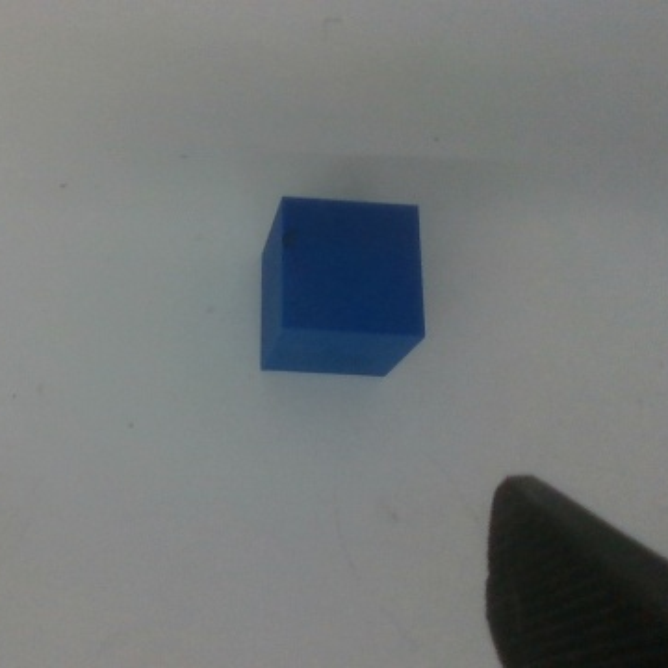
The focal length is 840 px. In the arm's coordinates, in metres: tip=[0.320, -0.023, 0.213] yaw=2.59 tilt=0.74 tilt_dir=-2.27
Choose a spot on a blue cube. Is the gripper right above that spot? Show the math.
Blue cube: at (344, 279)
Going straight down, the gripper lands at: (159, 617)
Gap right in the picture: about 0.061 m
Gap up in the picture: about 0.109 m
Picture right, in the arm's axes = (cos(yaw), sin(yaw)) = (cos(2.59), sin(2.59)) = (-0.852, 0.524)
Picture up, in the arm's axes = (-sin(yaw), cos(yaw)) = (-0.524, -0.852)
Move = gap right * picture right + gap up * picture up = 0.061 * (-0.852, 0.524) + 0.109 * (-0.524, -0.852) = (-0.109, -0.061) m
New position = tip + move = (0.320, -0.023) + (-0.109, -0.061) = (0.211, -0.084) m
Length of the move = sqrt((-0.109)^2 + (-0.061)^2) = 0.125 m
Lined up (within 0.02 m)? 0.125 >= 0.02, so no
